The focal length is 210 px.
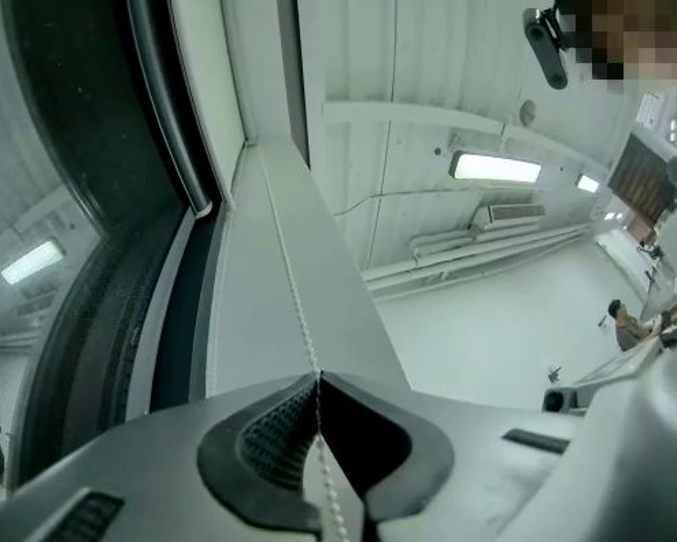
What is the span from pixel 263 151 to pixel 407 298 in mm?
1892

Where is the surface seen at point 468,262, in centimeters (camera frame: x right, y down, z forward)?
(139.6, -9.0, 206.9)

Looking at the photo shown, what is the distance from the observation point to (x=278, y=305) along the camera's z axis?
0.890ft

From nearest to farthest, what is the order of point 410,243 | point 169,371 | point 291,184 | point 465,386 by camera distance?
point 169,371, point 291,184, point 465,386, point 410,243

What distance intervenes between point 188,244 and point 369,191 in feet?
4.898

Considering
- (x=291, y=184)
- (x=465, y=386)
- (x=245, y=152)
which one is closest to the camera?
(x=291, y=184)

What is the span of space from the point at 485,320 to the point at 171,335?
2538mm

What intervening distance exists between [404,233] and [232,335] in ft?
6.597

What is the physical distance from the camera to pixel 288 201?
0.454 metres

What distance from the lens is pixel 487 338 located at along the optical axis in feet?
5.982

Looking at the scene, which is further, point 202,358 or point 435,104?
point 435,104

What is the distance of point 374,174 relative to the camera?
4.870 ft

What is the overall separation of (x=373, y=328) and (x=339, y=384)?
17.1cm

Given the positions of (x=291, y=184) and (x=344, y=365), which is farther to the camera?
(x=291, y=184)

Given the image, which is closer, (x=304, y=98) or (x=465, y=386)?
(x=304, y=98)

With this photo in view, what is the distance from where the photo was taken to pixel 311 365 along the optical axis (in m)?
0.218

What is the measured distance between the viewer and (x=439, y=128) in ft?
4.325

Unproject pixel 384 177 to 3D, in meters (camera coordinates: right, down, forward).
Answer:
(0.362, -0.720, 1.523)

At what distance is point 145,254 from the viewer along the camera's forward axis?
188 millimetres

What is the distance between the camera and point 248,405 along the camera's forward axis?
0.068m

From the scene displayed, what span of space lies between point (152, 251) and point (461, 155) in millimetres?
1652

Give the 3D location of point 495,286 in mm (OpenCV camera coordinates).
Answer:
(1940, 180, 2264)

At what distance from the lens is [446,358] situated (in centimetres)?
170.3
